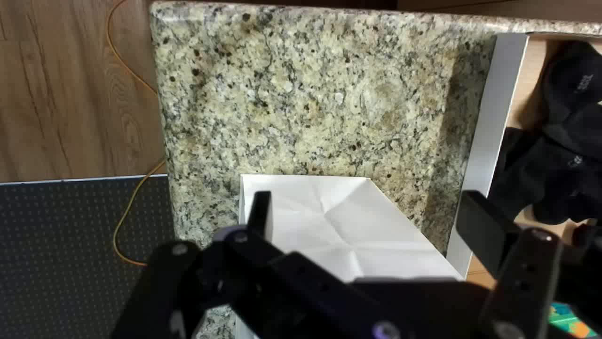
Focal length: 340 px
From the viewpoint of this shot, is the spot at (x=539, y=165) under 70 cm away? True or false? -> True.
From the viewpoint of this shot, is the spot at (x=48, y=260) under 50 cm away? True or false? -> False.
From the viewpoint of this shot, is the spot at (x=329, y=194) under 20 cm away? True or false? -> False.
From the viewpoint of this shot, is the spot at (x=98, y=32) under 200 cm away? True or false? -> True.
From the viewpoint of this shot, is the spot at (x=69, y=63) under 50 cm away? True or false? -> False.
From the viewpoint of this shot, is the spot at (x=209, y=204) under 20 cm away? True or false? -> False.
